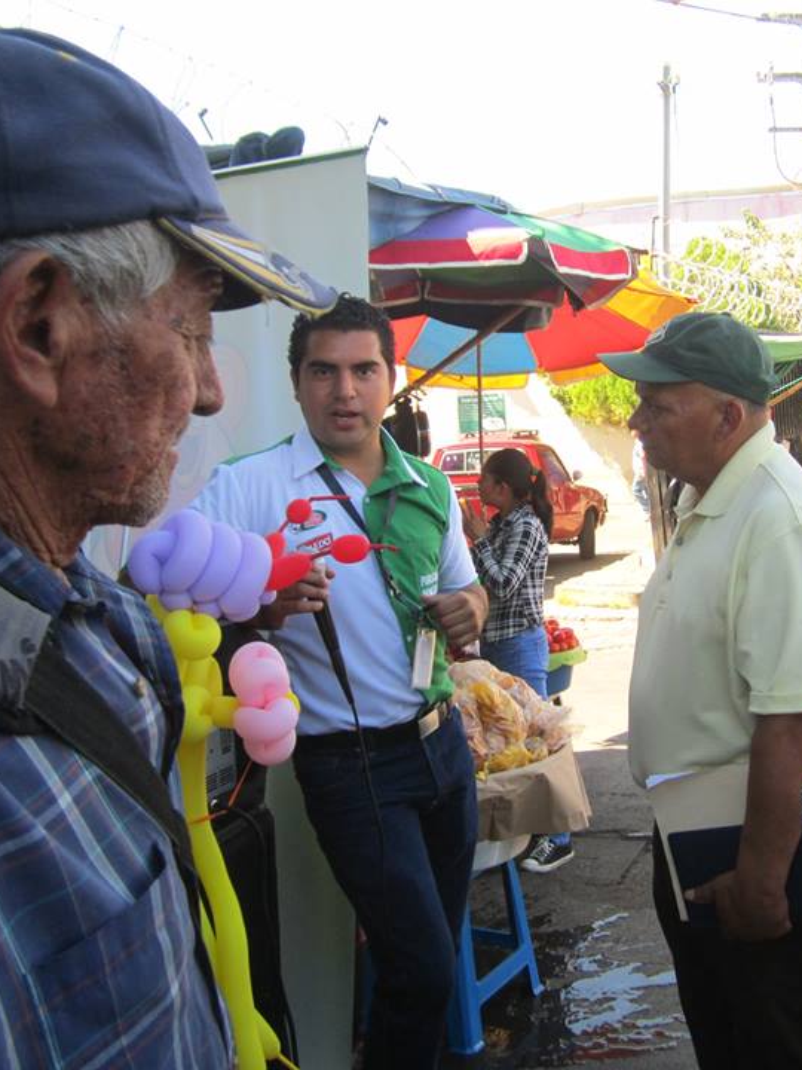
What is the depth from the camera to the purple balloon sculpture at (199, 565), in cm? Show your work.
Opposite edges: (133, 543), (269, 597)
Physical size parallel to the image plane ≈ 24.3 cm
Size in pixels = √((269 − 133)² + (597 − 543)²) = 146 px
Focal length ≈ 1080 px
Distance from the camera = focal length × physical size / size in pixels = 1080 × 24.3 / 146 = 179.8 cm
